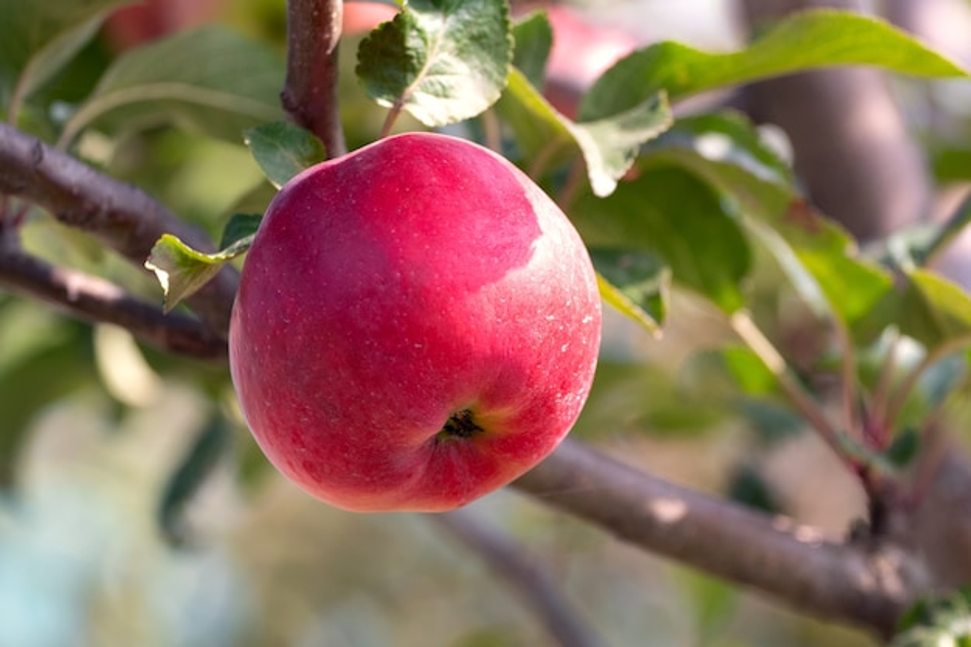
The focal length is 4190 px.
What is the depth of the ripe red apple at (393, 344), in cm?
79.9
